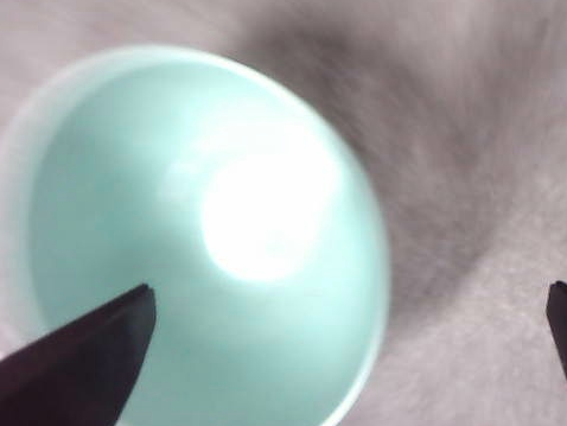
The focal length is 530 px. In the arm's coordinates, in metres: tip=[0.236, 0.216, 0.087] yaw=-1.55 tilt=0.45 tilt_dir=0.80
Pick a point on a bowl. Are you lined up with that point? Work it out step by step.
Bowl: at (201, 255)
Going straight down, the gripper lands at: (412, 248)
Error right in the picture: about -0.078 m
Error up in the picture: about -0.006 m
Picture right, in the arm's axes = (cos(yaw), sin(yaw)) = (cos(-1.55), sin(-1.55)) = (0.021, -1.000)
Picture up, in the arm's axes = (-sin(yaw), cos(yaw)) = (1.000, 0.021)
Move = error right * picture right + error up * picture up = -0.078 * (0.021, -1.000) + (-0.006) * (1.000, 0.021) = (-0.008, 0.078) m
Target = tip + move = (0.236, 0.216) + (-0.008, 0.078) = (0.228, 0.294) m
Length of the move = sqrt((-0.008)^2 + 0.078^2) = 0.078 m
Lined up (within 0.02 m)? 0.078 >= 0.02, so no
